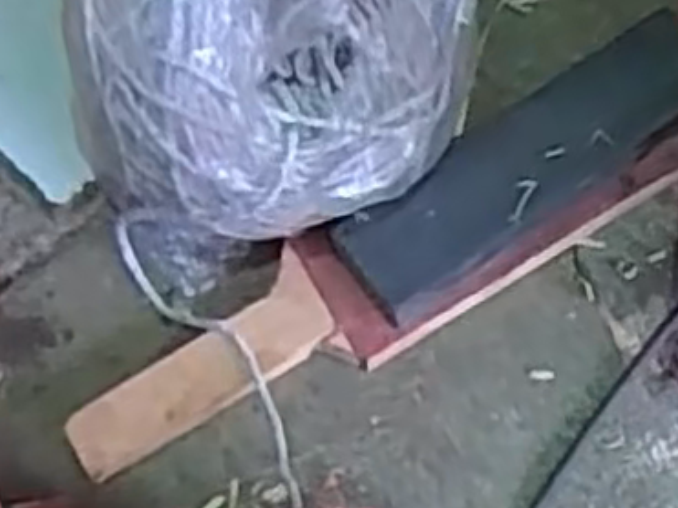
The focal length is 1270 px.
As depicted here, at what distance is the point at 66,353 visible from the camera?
62.3 cm

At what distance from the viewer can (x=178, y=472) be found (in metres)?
0.596

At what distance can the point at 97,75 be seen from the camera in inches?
20.50

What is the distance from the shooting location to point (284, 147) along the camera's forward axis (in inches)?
20.32

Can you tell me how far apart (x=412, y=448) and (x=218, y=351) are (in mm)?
99

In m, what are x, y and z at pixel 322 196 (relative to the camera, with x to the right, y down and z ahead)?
(-0.006, -0.024, 0.535)

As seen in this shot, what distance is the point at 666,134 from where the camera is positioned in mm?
596

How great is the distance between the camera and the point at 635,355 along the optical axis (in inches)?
23.47

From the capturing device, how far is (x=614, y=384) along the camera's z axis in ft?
1.939

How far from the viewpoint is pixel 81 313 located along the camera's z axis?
62.8cm

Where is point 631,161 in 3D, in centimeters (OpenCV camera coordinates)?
(13.9, -4.4, 59.2)

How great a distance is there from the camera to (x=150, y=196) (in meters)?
0.562

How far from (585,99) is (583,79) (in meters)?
0.015

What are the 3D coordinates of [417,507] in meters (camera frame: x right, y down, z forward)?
(0.037, 0.114, 0.584)
